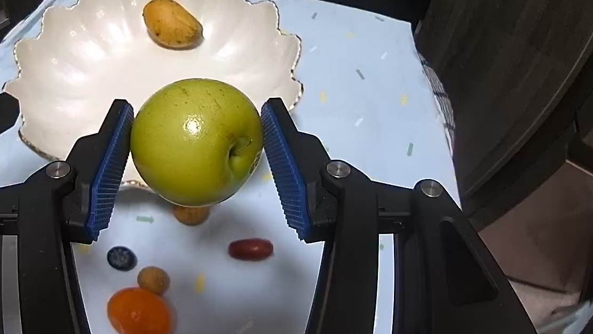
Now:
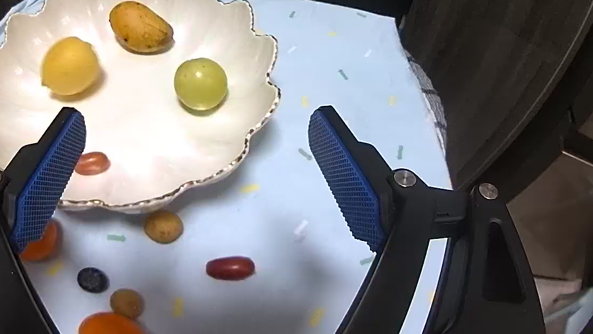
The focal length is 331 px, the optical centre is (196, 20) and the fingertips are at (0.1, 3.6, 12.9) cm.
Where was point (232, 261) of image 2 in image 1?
[252, 243]
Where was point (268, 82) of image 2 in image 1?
[291, 78]
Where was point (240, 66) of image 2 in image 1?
[265, 62]
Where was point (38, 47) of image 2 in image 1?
[73, 39]
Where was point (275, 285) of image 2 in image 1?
[291, 266]
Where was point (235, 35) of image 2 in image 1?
[261, 33]
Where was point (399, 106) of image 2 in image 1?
[410, 106]
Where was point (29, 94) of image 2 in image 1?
[65, 84]
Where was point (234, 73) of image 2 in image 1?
[260, 68]
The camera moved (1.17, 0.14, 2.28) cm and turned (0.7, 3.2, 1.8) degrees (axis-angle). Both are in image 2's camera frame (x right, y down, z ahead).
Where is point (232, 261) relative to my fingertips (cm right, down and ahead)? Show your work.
In image 1: (252, 243)
Lens distortion: too large to triangulate
Depth ≈ 17.9 cm
Right of the camera ≈ 2.4 cm
Down from the camera ≈ 16.3 cm
From the fingertips = (right, down, depth) - fingertips = (2.4, 16.3, 17.9) - (0.1, 3.6, 12.9) = (2.3, 12.7, 5.0) cm
Between the fingers? no
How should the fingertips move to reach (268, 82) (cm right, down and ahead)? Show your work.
In image 1: (291, 78)
Lens distortion: small
With the camera's turn undone = (291, 78) rotated by (-0.7, -3.2, -1.8) degrees = (273, 79)
Shift in x = 273 - 268 = 5 px, too small to triangulate
Depth ≈ 25.9 cm
Right of the camera ≈ 5.8 cm
Down from the camera ≈ 5.0 cm
From the fingertips = (right, down, depth) - fingertips = (5.8, 5.0, 25.9) - (0.1, 3.6, 12.9) = (5.7, 1.4, 13.0) cm
Between the fingers? no
